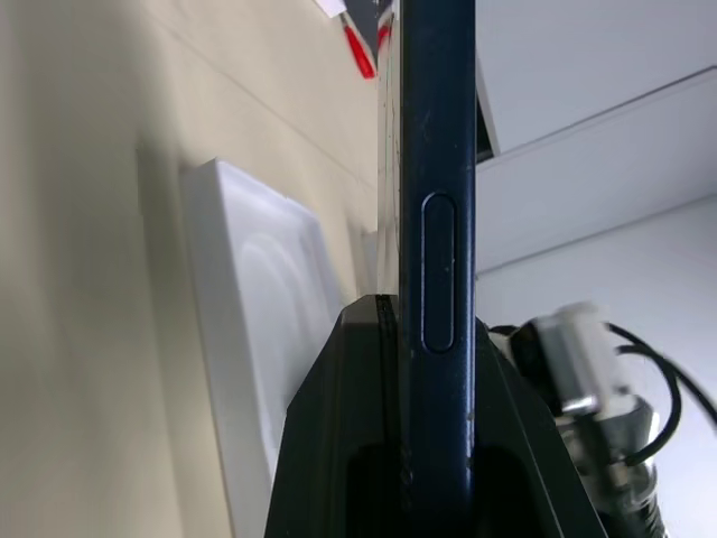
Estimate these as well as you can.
**Say which is more distant from the camera: the point at 608,349 or the phone at pixel 439,258.**
The point at 608,349.

**Does the camera see the point at 192,128 from a shorter distance than the point at 459,331? Answer yes or no.**
No.

**which is nearer, the point at 65,263 or the point at 212,465**
The point at 65,263.

**In this picture, how far from the camera is the point at 39,154 in m?**
0.15 metres.

**Is the point at 8,196 at less than 0.093 metres from the camera? Answer yes or no.**
No.

**How far from the point at 608,349 is the phone at pixel 439,258 in m?**
0.15 metres.

